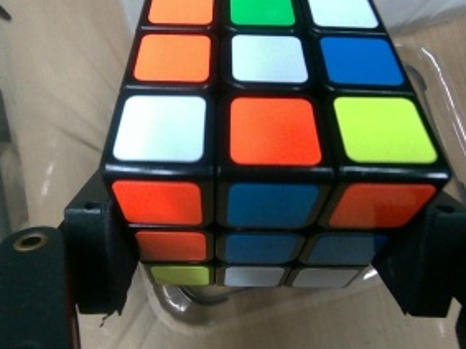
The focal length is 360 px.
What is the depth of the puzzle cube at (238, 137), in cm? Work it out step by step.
True size ≈ 6.5 cm
Endpoints: (109, 135), (437, 141)
Size in pixels = sqrt((437 - 109)^2 + (141 - 135)^2) = 328 px
Depth = focal length * true size / size in pixels = 360 * 6.5 / 328 = 7.1 cm
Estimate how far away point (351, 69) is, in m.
0.081
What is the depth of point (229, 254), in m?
0.091
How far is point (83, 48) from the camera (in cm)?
21.2
